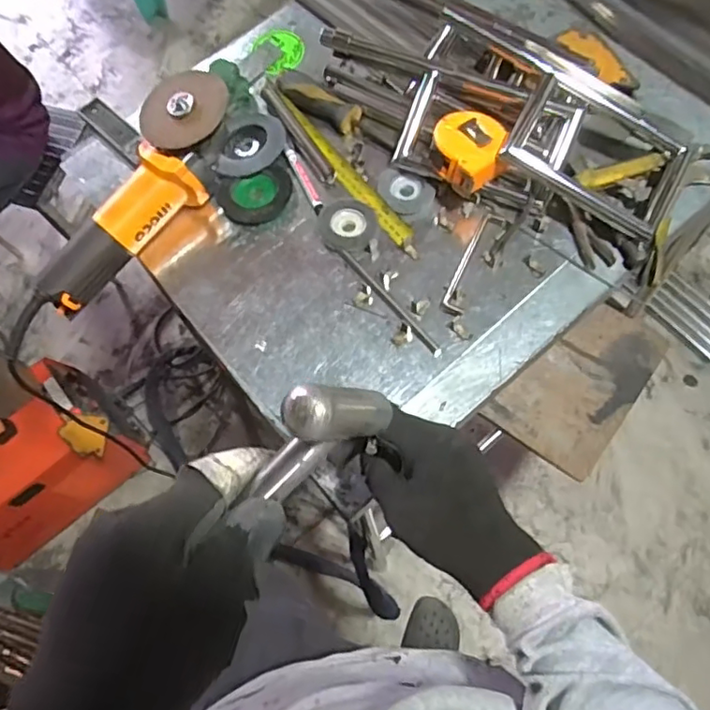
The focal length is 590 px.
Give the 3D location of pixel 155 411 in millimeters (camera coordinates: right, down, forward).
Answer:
(-513, 146, 1530)

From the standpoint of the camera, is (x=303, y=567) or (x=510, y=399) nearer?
(x=510, y=399)

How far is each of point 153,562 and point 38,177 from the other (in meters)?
1.336

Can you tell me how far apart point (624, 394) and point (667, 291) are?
0.813m

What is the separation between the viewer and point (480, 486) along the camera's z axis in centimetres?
41.9

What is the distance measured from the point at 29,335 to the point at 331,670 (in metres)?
1.491

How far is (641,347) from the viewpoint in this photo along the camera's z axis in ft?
3.398

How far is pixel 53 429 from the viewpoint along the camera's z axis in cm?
118.1

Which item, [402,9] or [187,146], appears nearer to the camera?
[187,146]

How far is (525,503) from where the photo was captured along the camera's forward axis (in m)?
1.403

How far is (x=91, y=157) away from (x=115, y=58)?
1.665 metres

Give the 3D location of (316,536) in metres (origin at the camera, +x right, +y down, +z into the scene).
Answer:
(-0.093, 0.432, 1.414)

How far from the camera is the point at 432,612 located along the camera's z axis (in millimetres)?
1288

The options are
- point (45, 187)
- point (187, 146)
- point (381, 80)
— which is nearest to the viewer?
point (187, 146)

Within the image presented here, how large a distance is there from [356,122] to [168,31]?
5.913 ft

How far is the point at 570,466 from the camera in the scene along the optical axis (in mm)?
982

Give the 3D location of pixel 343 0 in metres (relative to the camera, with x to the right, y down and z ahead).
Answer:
(-0.015, -0.454, 0.761)

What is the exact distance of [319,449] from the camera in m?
0.289

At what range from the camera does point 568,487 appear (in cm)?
139.3

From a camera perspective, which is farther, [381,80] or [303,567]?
[303,567]

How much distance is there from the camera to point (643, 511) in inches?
54.36

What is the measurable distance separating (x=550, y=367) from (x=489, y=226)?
450 millimetres

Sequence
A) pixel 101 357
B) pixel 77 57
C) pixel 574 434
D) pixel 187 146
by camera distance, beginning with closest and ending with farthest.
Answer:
pixel 187 146, pixel 574 434, pixel 101 357, pixel 77 57
